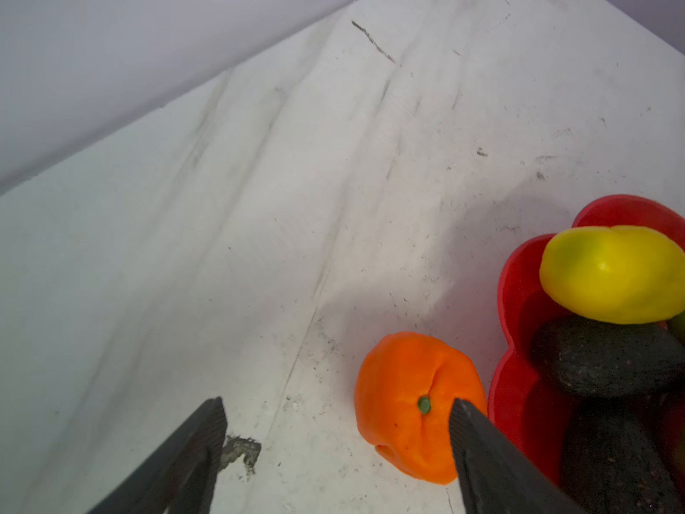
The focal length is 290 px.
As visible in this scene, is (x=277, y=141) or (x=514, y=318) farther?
(x=277, y=141)

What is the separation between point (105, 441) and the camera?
19.2 centimetres

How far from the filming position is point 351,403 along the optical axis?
20.3cm

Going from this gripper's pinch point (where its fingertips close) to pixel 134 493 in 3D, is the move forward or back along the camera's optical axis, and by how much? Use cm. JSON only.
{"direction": "back", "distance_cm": 3.4}

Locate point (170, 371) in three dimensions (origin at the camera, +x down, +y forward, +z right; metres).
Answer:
(0.076, 0.206, -0.122)

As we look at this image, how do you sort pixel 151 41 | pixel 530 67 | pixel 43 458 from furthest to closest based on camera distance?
pixel 530 67 → pixel 151 41 → pixel 43 458

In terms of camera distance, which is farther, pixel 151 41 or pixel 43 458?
pixel 151 41

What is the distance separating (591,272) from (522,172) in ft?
0.478

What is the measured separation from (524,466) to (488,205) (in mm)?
223

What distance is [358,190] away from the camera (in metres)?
0.254

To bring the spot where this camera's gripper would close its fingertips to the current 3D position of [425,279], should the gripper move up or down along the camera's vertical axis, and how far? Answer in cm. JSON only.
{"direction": "up", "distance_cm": 3.3}

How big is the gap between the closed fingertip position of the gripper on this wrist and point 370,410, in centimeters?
6.3

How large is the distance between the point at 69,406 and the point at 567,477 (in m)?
0.318

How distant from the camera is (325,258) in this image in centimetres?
23.4

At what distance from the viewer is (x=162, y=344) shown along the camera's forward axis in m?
0.211

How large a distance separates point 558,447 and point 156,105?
0.431 m

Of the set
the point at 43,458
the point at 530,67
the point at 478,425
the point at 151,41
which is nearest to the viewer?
the point at 478,425

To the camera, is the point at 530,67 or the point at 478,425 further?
the point at 530,67

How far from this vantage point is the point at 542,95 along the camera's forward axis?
29.5 centimetres

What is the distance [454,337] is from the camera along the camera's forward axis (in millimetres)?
218

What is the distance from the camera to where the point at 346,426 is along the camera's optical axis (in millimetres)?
198

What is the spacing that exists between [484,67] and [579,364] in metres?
0.282

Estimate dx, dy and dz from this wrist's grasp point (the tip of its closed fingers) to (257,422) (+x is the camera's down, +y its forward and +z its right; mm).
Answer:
(56, 103, -57)

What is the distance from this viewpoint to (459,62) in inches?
12.02

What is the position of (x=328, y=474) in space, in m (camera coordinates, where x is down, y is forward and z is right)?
(0.133, 0.190, -0.009)

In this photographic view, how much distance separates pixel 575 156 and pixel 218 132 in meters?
0.339

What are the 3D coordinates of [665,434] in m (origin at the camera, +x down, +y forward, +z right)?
(0.097, 0.168, 0.189)
